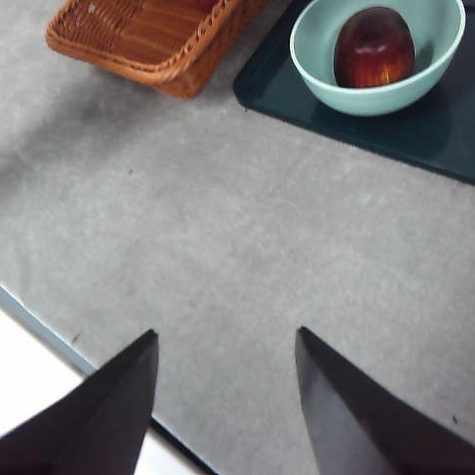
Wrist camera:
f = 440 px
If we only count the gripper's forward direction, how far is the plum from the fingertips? 23.7 centimetres.
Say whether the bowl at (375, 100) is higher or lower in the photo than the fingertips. Higher.
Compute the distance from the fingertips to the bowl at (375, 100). 24.5 centimetres.
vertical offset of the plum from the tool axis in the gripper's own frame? 8.2 centimetres up.
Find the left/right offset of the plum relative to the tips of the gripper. 10.5 centimetres right.
